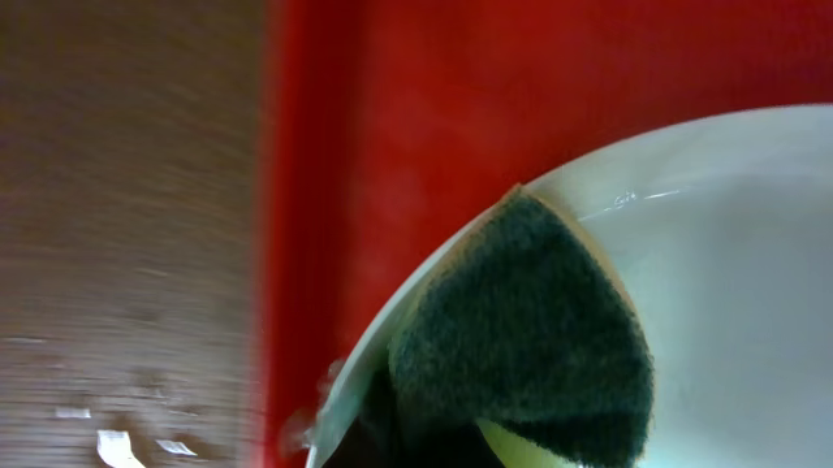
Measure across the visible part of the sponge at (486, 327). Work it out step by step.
Actual span: about 5.6 cm
Endpoints: (400, 327), (639, 327)
Span in the image = 639 - 400 = 239 px
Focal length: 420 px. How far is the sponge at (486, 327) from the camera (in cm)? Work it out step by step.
Depth = focal length * actual span / span in the image = 420 * 5.6 / 239 = 9.8 cm
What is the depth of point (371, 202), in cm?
10.6
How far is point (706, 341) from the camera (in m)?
0.098
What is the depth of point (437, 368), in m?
0.088
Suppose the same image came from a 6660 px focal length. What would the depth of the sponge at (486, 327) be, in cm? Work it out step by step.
Depth = focal length * actual span / span in the image = 6660 * 5.6 / 239 = 156.1 cm
